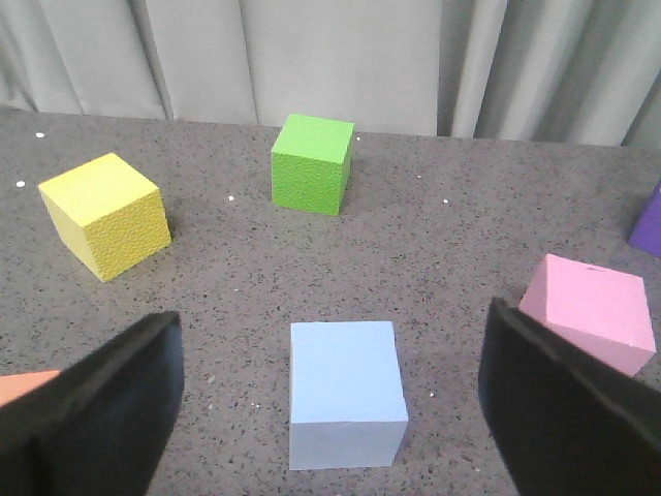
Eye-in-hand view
What distance separates the point at x=345, y=456 from the camera? Round it.
28 cm.
Estimate the distance between the camera and the point at x=39, y=341. Round it.
34 cm.
Depth ordering question: the point at x=276, y=295 in front of the point at x=212, y=23 relative to the camera? Return a boolean.
True
What depth would a depth sensor at the camera report for the point at x=258, y=272? Round it.
40 cm.
What's the front-to-back distance from the point at x=641, y=239 to the point at x=492, y=148, relative to the camera? Round it.
11 cm.
